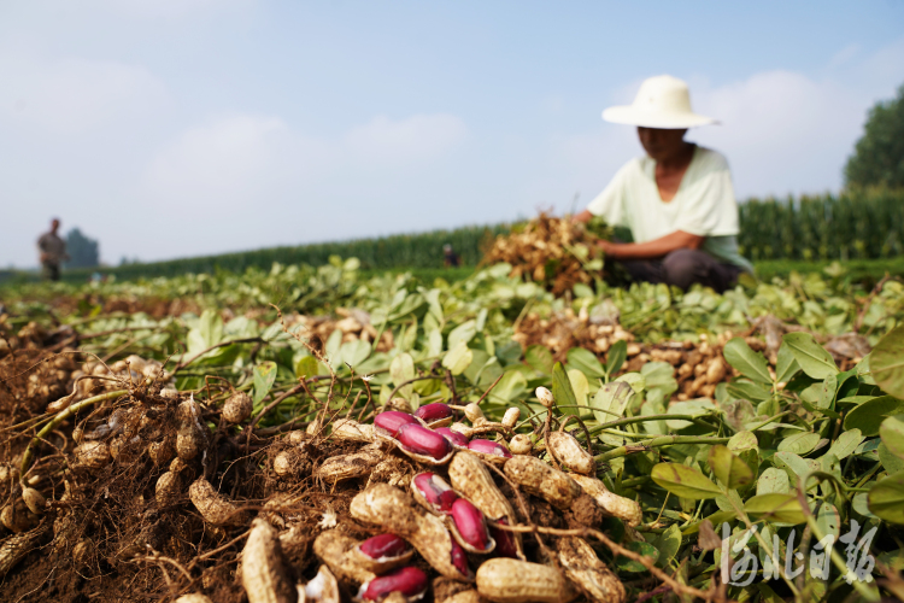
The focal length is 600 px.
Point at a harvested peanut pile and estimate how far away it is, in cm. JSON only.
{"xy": [552, 252], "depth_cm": 199.5}
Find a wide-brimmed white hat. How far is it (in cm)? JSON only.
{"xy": [658, 106], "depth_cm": 210.1}
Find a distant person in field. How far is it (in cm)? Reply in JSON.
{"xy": [671, 197], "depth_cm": 222.1}
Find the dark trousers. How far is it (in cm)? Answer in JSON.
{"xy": [685, 270], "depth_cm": 193.3}
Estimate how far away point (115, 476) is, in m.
0.775
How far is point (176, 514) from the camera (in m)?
0.749
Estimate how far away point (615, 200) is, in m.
2.352
